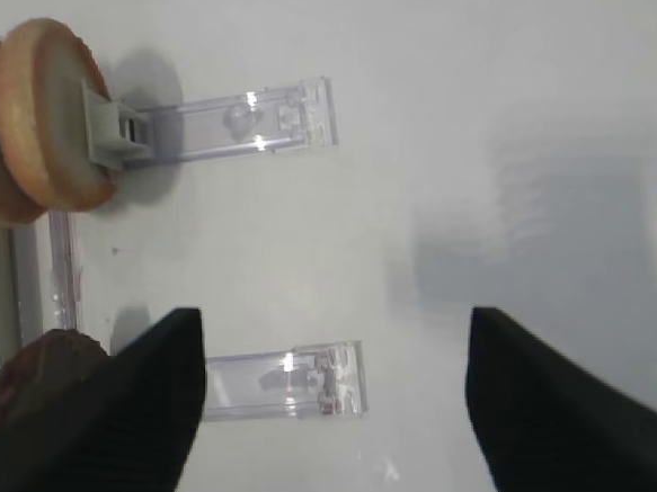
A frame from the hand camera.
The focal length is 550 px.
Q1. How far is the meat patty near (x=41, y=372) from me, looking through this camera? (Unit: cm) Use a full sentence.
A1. Along the camera's viewing axis, the meat patty near (x=41, y=372) is 25.8 cm out.

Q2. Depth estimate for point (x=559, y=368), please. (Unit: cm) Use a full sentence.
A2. Measured from the camera, point (x=559, y=368) is 9.1 cm away.

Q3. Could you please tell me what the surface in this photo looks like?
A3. It is a smooth, pale surface with some soft grey shadows on it.

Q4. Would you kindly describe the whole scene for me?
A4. Two black gripper fingers reach in from the bottom edge over a pale surface. On the left there are tan, bun-like pieces at the top and a dark brown item lower down. Clear plastic strips extend from that side towards the middle.

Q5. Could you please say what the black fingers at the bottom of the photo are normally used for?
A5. Gripping and picking up objects.

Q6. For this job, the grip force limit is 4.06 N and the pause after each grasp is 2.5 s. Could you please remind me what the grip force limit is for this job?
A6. 4.06 N

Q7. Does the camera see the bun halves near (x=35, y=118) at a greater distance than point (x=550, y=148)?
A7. no

